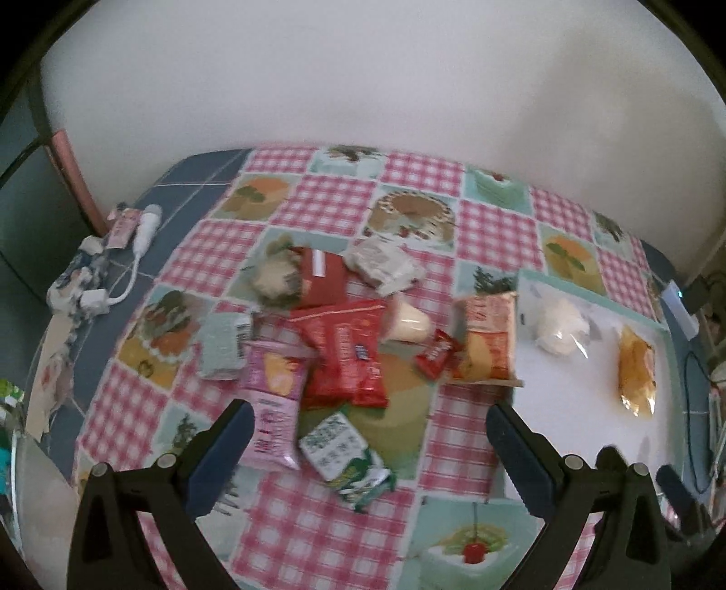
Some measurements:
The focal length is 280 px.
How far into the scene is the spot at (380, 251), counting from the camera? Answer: 297 mm.
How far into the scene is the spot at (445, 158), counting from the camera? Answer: 431 mm.
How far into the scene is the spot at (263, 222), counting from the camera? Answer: 355 mm.
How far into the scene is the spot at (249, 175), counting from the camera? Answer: 414 mm.
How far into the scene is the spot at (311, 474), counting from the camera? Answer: 198 mm.
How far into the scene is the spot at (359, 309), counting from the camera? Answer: 223 mm.
